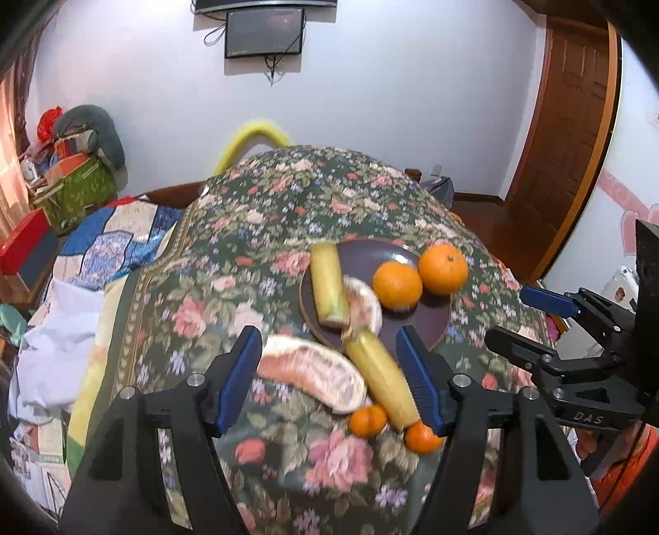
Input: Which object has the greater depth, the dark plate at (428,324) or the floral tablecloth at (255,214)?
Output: the floral tablecloth
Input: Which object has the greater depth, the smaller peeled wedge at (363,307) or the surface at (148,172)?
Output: the surface at (148,172)
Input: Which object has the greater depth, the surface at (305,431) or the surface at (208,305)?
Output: the surface at (208,305)
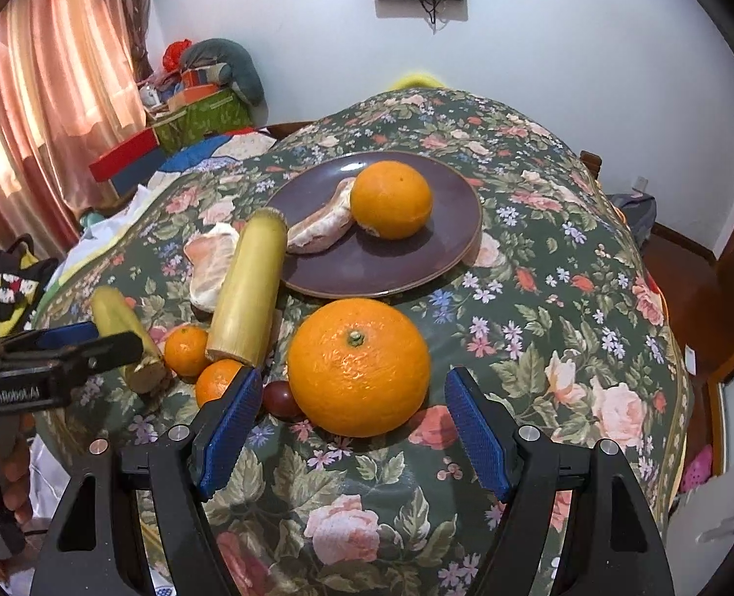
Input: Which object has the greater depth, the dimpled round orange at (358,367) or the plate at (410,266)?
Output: the plate
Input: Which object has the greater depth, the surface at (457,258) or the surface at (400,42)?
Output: the surface at (400,42)
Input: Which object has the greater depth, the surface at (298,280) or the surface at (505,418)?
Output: the surface at (298,280)
